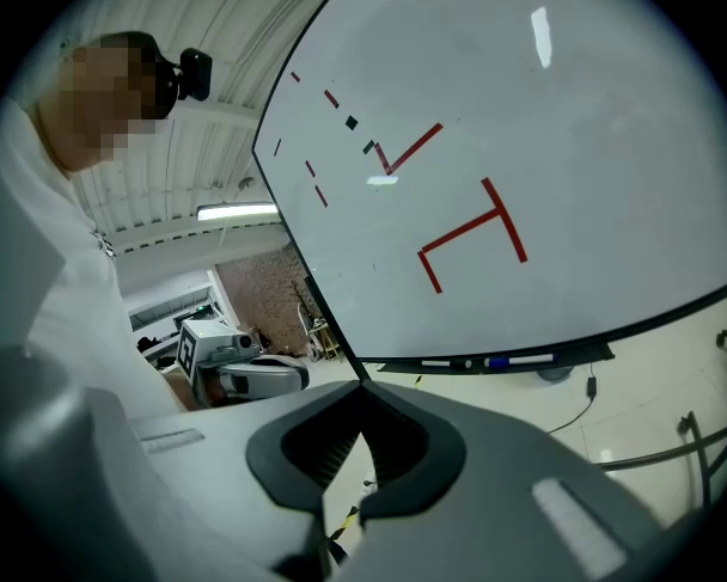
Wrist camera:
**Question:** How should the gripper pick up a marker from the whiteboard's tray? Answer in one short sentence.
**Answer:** Close the jaws gently around the middle of the marker's barrel and lift it clear of the tray.

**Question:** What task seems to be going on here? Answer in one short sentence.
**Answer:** Someone seems to be using hand-held grippers at a whiteboard, perhaps to handle the items on its tray.

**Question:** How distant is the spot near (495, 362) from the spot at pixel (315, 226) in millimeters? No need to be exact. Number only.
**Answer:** 496

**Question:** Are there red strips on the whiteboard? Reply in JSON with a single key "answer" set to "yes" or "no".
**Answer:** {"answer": "yes"}

